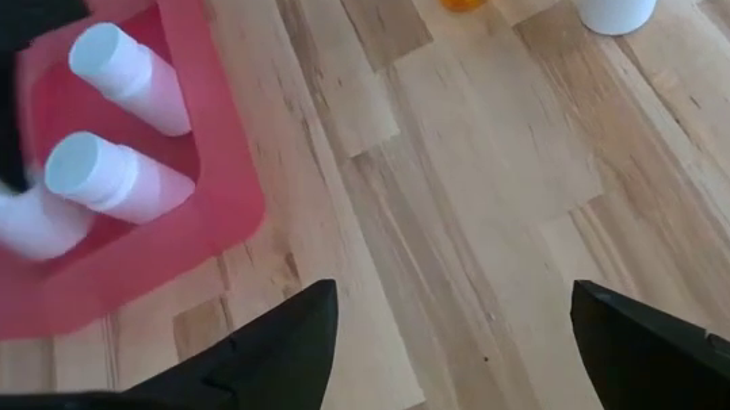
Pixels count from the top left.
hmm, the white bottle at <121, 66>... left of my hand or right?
My answer: left.
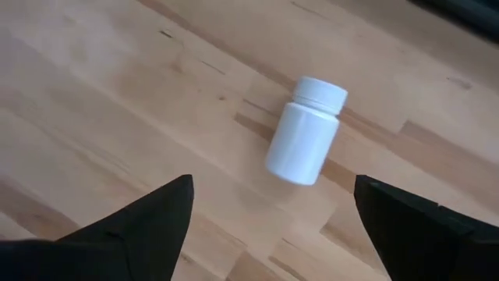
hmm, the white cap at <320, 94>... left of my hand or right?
My answer: right.
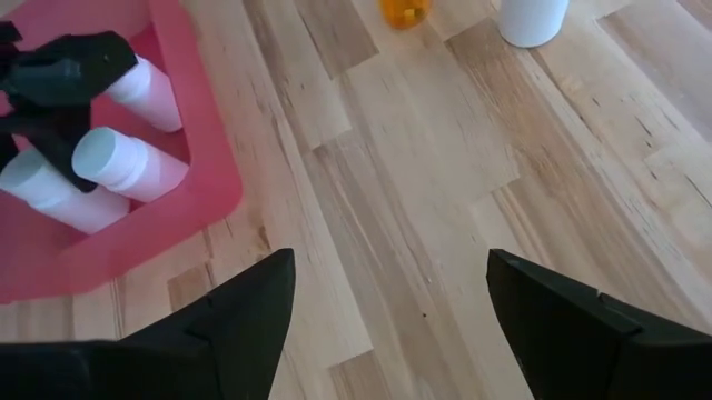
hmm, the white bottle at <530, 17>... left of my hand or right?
My answer: right.
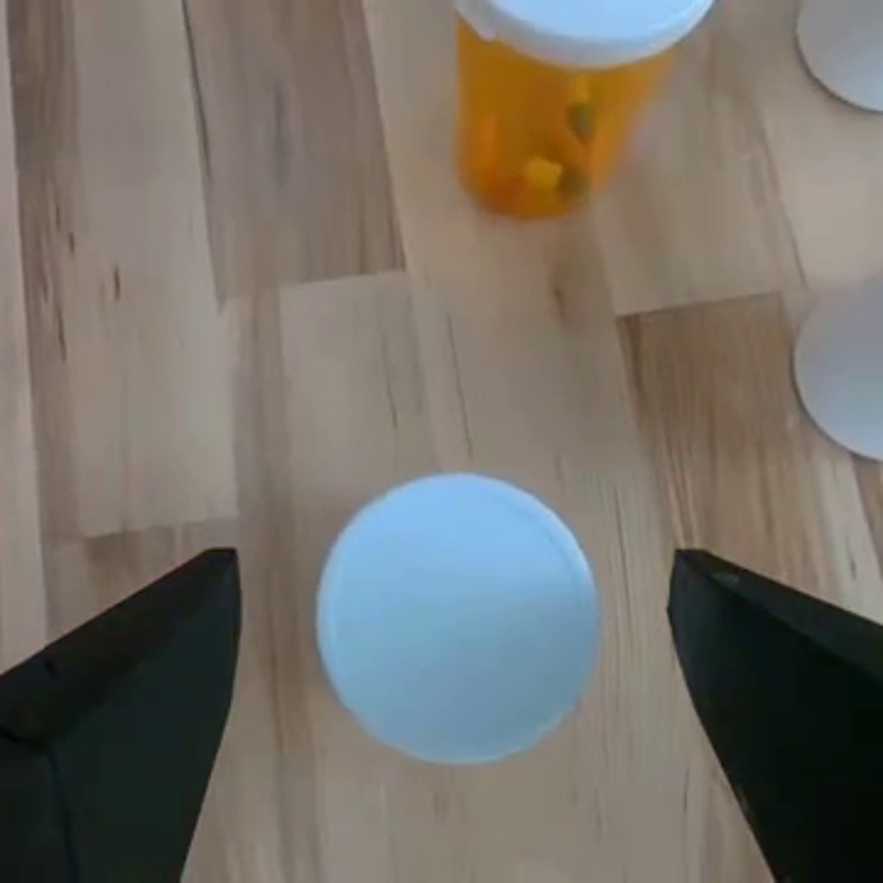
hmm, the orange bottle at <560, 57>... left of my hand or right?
My answer: right.
